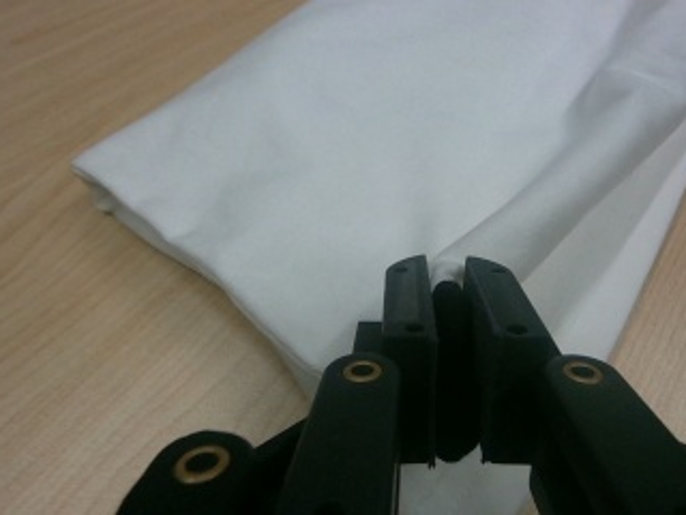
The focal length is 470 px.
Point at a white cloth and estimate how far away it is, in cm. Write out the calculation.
Pixel: (446, 129)
Edge pixels: (97, 195), (680, 195)
Span in the image = 680 - 97 = 583 px
Physical span ~ 21.6 cm
Depth = focal length * physical span / span in the image = 470 * 21.6 / 583 = 17.4 cm
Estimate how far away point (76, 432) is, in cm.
12.5
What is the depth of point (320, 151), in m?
0.18
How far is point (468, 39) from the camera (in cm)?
22.1
